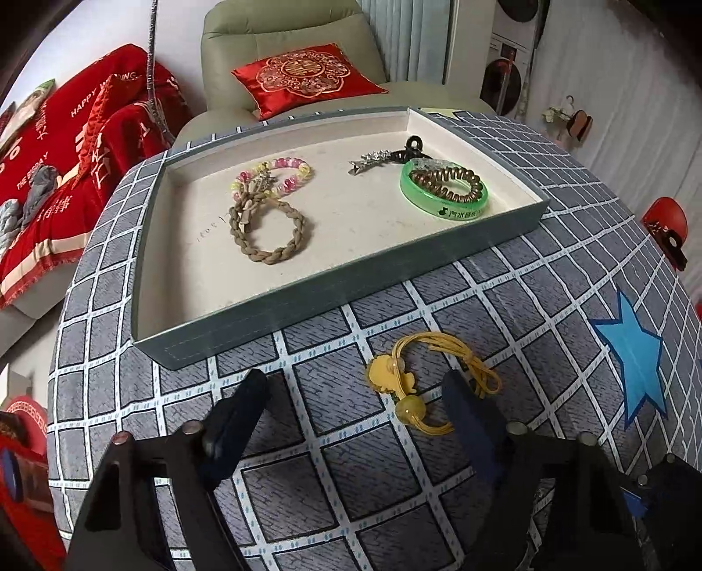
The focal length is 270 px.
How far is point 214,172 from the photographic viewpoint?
231 millimetres

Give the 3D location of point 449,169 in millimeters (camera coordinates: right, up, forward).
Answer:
(80, 110, 200)

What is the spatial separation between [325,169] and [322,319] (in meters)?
0.150

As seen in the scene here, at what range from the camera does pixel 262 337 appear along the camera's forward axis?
136 mm

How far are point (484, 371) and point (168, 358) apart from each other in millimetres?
157

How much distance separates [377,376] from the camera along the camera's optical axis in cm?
12.0

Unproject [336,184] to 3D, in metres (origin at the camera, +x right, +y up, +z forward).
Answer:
(-0.014, 0.095, 0.208)

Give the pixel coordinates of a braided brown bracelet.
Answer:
(272,229)

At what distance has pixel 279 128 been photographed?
0.759 ft

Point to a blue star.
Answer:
[632,352]

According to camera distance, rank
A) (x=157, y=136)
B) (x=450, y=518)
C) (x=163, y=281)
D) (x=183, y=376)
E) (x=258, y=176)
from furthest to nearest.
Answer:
1. (x=157, y=136)
2. (x=258, y=176)
3. (x=163, y=281)
4. (x=183, y=376)
5. (x=450, y=518)

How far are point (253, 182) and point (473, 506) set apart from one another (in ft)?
0.839

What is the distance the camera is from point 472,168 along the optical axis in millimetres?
230

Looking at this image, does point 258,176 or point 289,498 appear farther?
point 258,176

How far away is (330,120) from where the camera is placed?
246 millimetres

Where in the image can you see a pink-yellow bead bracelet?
(281,176)

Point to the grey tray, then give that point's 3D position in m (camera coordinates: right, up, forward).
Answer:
(307, 303), at (-0.022, -0.002, 0.129)

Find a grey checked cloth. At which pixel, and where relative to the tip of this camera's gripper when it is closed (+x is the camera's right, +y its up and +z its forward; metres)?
(351,483), offset (-0.001, -0.044, -0.033)

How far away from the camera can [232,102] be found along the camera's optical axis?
737 mm

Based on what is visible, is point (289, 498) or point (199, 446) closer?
point (199, 446)

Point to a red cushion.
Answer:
[307,75]

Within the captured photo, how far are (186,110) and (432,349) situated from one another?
1552 millimetres

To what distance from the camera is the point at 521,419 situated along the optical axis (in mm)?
110
